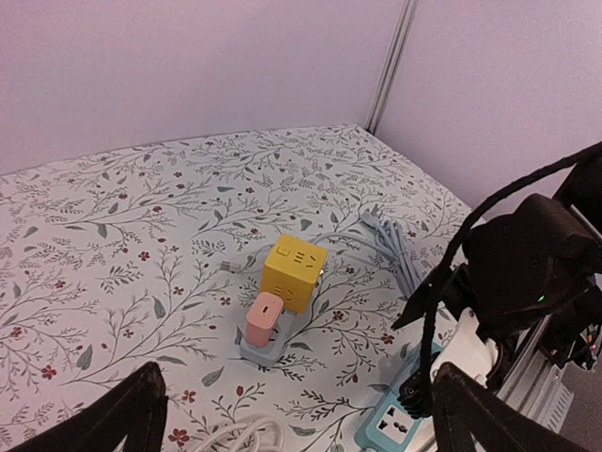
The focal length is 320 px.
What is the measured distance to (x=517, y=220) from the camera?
15.2 cm

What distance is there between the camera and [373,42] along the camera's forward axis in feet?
2.62

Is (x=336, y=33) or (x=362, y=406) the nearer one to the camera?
(x=362, y=406)

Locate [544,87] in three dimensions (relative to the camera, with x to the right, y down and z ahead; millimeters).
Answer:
(566, -308, 545)

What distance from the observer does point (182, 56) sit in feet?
1.83

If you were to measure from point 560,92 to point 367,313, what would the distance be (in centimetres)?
65.1

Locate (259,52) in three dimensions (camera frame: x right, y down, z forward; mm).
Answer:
(-87, -377, 648)

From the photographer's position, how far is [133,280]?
378mm

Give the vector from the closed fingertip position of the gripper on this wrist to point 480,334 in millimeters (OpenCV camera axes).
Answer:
(152, 42, 135)

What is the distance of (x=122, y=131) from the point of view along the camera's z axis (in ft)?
1.92

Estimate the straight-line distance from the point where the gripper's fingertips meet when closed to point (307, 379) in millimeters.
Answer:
268

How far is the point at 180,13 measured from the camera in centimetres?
49.7

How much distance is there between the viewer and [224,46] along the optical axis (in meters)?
0.59

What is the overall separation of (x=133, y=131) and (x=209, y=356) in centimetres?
50.2

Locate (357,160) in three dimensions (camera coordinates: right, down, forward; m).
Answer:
(0.147, -0.149, 0.774)

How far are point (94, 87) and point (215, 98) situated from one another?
0.27 meters

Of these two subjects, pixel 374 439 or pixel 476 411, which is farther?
pixel 374 439

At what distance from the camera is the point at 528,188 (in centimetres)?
63.7

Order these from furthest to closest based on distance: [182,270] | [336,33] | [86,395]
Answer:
[336,33], [182,270], [86,395]

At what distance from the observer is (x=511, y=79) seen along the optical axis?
1.989 ft

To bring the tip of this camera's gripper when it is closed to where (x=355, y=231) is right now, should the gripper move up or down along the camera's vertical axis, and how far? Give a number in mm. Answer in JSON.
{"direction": "up", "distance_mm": 35}

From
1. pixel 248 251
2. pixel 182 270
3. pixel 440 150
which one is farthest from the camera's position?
pixel 440 150

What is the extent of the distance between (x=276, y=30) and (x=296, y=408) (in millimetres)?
706

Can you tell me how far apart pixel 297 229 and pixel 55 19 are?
0.57 meters

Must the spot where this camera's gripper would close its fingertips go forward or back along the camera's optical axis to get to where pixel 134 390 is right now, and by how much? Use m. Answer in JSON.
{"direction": "back", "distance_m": 0.019}

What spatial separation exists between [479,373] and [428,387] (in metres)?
0.06

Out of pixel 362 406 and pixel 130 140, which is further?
pixel 130 140
